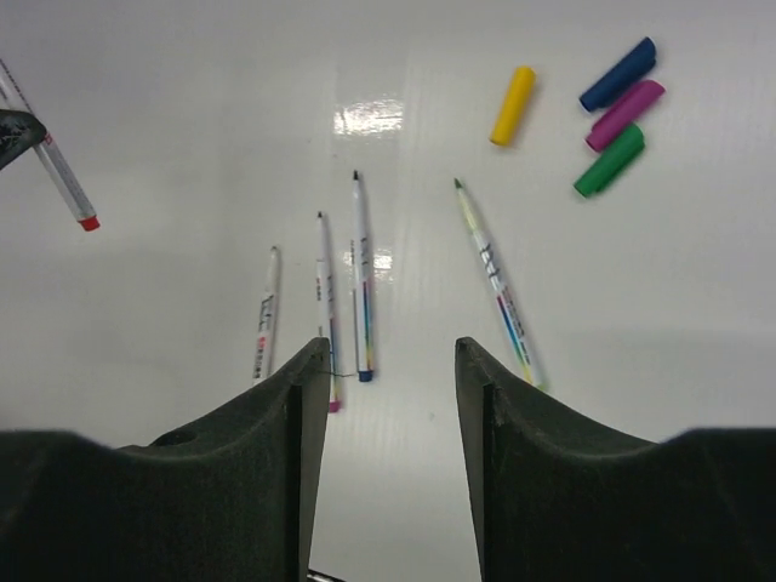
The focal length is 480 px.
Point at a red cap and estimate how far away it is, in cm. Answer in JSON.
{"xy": [90, 223], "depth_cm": 27.3}
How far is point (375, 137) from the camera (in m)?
0.303
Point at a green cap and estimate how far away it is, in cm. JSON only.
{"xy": [626, 148], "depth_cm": 24.4}
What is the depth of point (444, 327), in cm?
29.0
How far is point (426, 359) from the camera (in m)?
0.294
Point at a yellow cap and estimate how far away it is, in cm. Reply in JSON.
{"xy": [521, 85], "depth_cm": 25.9}
